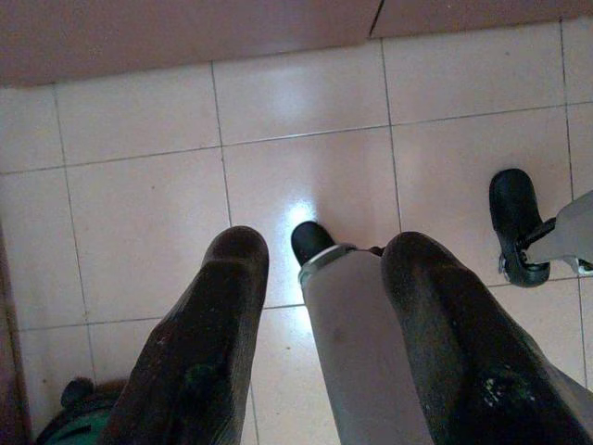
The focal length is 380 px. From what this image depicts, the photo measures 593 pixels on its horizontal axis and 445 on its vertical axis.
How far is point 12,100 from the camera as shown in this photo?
655 millimetres

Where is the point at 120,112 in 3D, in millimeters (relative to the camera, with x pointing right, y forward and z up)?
(-311, 646, 187)

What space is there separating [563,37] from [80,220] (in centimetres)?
87.7

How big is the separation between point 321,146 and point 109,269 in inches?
17.20

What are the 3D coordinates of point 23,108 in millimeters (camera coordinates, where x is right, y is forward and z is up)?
(-487, 655, 198)

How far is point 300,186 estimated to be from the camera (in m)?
0.65

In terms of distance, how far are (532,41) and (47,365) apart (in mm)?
1031

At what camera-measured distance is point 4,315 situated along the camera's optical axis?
0.68 meters

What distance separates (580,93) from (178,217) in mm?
706

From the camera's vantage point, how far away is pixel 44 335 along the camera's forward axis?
69.4cm

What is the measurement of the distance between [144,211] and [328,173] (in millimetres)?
332

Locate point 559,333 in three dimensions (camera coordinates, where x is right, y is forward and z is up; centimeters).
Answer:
(45.6, 65.3, -19.9)

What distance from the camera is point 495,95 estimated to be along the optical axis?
0.62 metres

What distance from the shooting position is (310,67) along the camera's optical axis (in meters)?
0.62

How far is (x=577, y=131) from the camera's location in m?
0.62

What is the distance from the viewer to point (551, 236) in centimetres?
50.4

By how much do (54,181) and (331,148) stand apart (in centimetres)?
49.6

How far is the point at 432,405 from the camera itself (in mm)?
73

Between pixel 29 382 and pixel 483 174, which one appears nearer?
pixel 483 174
